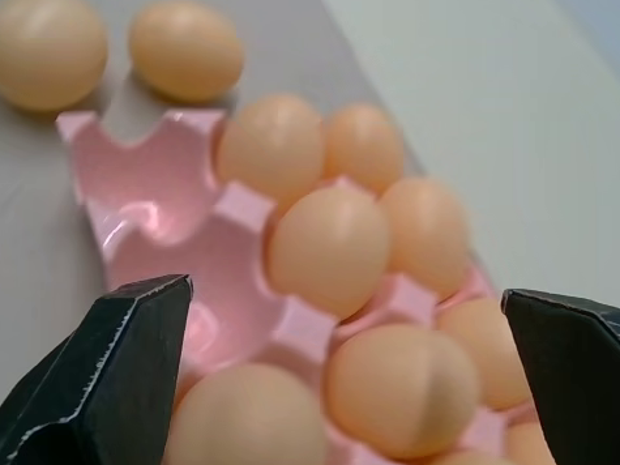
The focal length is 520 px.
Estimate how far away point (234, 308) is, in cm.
16.0
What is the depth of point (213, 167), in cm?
18.4
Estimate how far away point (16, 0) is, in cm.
17.3
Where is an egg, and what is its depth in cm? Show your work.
Pixel: (184, 46)
Endpoints: (128, 36), (244, 65)
Size in pixels = sqrt((244 - 128)**2 + (65 - 36)**2) = 120 px
True size ~ 4.9 cm
Distance from the camera = focal length * true size / size in pixels = 520 * 4.9 / 120 = 21.2 cm
